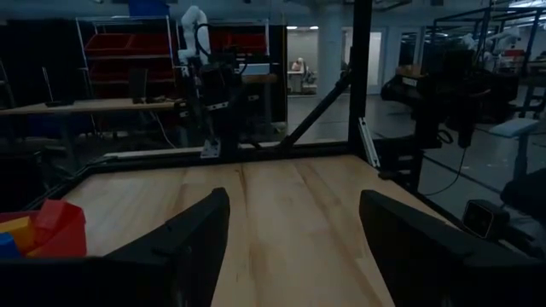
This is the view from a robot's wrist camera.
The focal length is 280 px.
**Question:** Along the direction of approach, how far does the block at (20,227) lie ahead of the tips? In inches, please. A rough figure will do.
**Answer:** About 8 in, forward only.

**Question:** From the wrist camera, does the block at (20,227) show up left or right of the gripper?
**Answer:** left

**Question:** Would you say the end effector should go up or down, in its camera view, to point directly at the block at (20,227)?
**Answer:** Looks like down.

